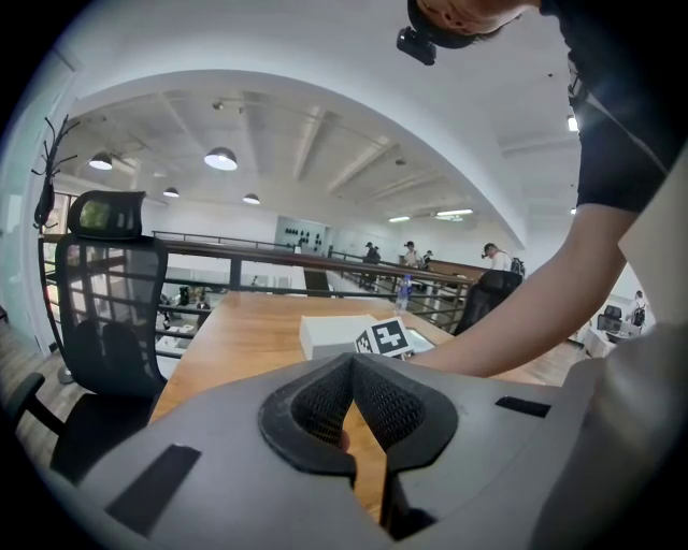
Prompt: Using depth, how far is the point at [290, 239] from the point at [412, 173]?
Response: 4.68 metres

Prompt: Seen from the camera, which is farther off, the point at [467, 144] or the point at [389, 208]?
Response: the point at [389, 208]

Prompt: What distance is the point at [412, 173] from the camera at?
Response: 3.77 metres

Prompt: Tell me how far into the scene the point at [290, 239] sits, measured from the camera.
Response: 5.97 metres

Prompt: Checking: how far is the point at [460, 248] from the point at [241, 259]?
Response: 6.05 metres

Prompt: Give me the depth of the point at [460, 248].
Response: 4.83 metres

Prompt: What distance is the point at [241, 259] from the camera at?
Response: 0.84 metres

